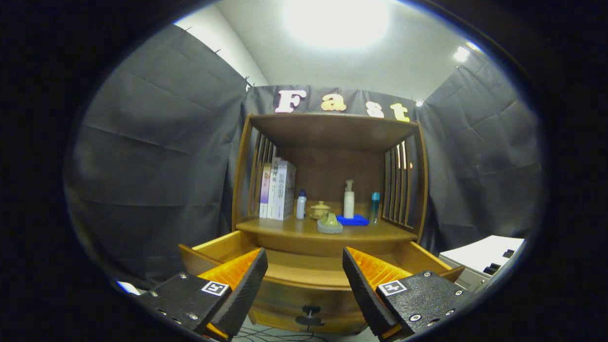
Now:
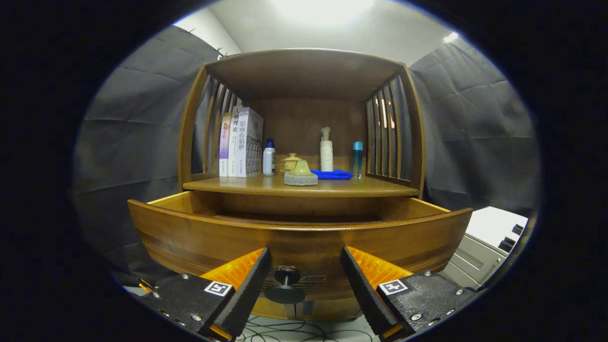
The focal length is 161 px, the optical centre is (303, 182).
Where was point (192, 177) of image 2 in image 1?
[241, 219]
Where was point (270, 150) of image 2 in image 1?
[303, 199]
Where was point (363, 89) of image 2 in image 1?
[383, 143]
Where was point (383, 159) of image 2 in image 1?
[395, 206]
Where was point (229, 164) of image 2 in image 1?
[269, 208]
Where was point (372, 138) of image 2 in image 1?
[388, 186]
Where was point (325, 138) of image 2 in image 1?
[349, 189]
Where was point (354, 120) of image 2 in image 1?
[374, 170]
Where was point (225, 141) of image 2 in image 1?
[266, 189]
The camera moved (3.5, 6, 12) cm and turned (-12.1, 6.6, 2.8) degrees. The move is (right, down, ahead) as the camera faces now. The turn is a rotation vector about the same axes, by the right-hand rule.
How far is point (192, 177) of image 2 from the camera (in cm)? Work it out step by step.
In image 1: (241, 219)
Lens distortion: too large to triangulate
Depth by eye ≈ 32.9 cm
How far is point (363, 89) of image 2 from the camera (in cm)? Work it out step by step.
In image 1: (383, 143)
Lens distortion: too large to triangulate
Depth by eye ≈ 45.0 cm
